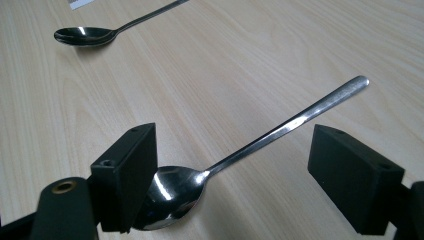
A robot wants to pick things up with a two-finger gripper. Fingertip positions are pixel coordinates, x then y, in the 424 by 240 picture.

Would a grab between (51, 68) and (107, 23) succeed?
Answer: No

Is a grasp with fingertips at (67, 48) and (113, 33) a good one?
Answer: No

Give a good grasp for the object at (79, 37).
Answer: [[86, 25], [90, 59]]

